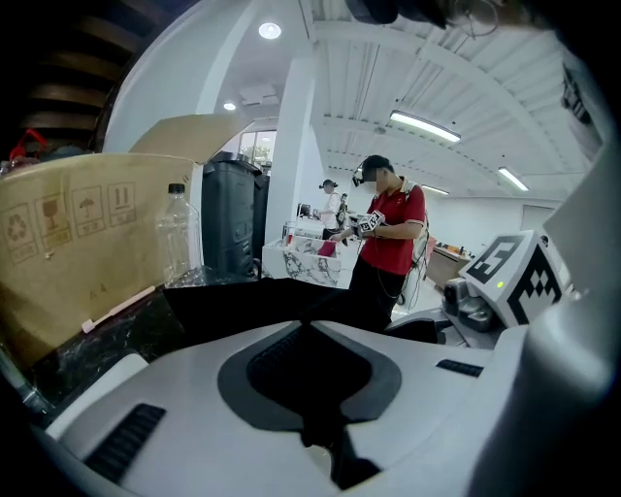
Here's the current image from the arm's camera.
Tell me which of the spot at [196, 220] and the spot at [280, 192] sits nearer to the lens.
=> spot at [196, 220]
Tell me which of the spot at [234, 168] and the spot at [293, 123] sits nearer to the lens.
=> spot at [234, 168]
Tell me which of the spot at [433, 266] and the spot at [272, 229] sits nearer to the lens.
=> spot at [272, 229]
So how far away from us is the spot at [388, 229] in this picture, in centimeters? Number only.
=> 76.2
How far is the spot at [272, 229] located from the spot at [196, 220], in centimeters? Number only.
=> 109.9
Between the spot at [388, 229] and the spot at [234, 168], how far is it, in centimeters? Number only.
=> 97.3
